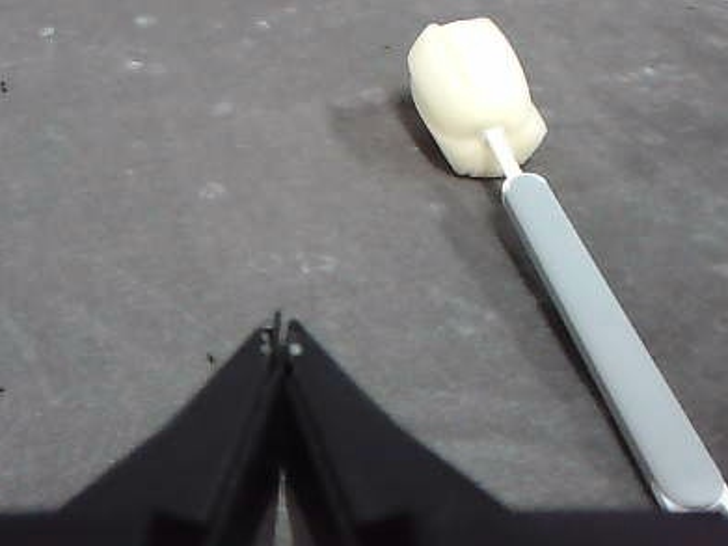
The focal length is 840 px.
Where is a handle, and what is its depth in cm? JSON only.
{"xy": [682, 474], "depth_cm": 24.3}
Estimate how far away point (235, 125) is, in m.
0.445
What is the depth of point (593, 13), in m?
0.577
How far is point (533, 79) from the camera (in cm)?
49.2
